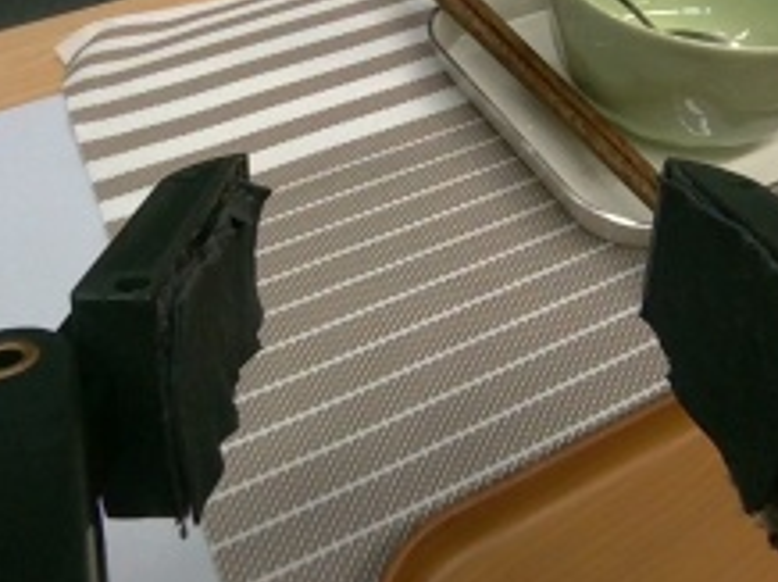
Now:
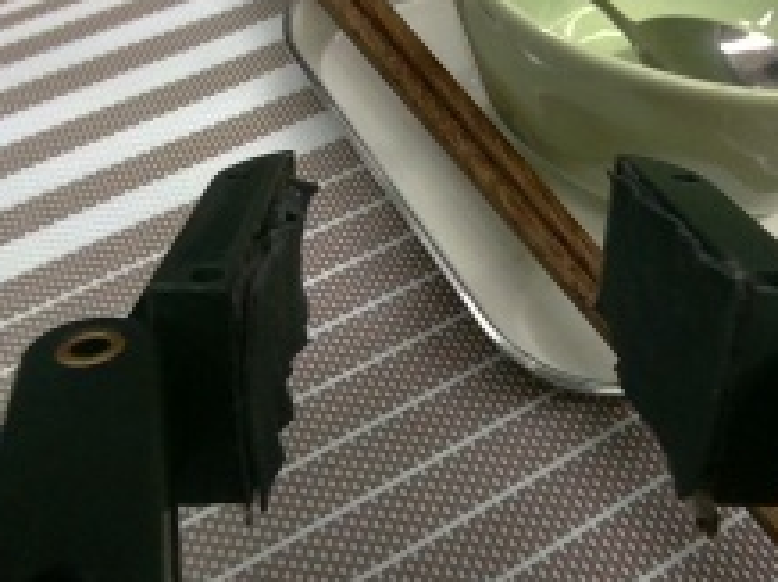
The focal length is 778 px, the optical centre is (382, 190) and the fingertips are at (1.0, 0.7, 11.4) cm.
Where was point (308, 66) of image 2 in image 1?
[448, 54]
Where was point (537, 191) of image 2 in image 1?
[600, 122]
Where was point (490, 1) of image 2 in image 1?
[582, 3]
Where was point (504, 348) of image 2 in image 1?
[579, 214]
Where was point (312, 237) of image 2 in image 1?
[440, 161]
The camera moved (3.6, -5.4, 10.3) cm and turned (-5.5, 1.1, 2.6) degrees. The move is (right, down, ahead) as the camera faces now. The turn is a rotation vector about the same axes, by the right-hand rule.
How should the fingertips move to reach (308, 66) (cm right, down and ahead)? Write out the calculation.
Same point in image 1: (448, 54)
Lens distortion: small
With the camera's turn undone = (448, 54) rotated by (5.5, -1.1, -2.6) degrees = (426, -27)
Parallax in x = 426 − 308 = 118 px
Pixels from centre = 426 − 382 = 44 px
Depth = (focal length × move right − pixels from centre × move ahead) ÷ parallax = (778 × 3.6 − 44 × 10.3) ÷ 118 = (2800.8 − 453.2) ÷ 118 = 2347.6 ÷ 118 = 19.9 cm
Right of the camera = (x − centre x) × depth ÷ focal length = (308 − 382) × 19.9 ÷ 778 = -1.9 cm
Down from the camera = (y − centre y) × depth ÷ focal length = (66 − 190) × 19.9 ÷ 778 = -3.2 cm
Offset = (right, down, depth) − fingertips = (-1.9, -3.2, 19.9) − (1.0, 0.7, 11.4) = (-2.9, -3.9, 8.5) cm
Is that point where the fingertips would close? no
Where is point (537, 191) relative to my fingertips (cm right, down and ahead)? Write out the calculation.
Same point in image 1: (600, 122)
Lens distortion: small
With the camera's turn undone = (600, 122) rotated by (5.5, -1.1, -2.6) degrees = (582, 37)
Parallax in y = 37 − 191 = -154 px
Pixels from centre = 37 − 190 = -153 px
Depth = (focal length × move down − pixels from centre × move ahead) ÷ parallax = (778 × (-5.4) − (-153) × 10.3) ÷ (-154) = (-4201.2 − (-1575.9)) ÷ (-154) = -2625.3 ÷ (-154) = 17.0 cm
Right of the camera = (x − centre x) × depth ÷ focal length = (537 − 382) × 17.0 ÷ 778 = 3.4 cm
Down from the camera = (y − centre y) × depth ÷ focal length = (191 − 190) × 17.0 ÷ 778 = 0.0 cm
Offset = (right, down, depth) − fingertips = (3.4, 0.0, 17.0) − (1.0, 0.7, 11.4) = (2.4, -0.7, 5.6) cm
Is that point where the fingertips would close? no
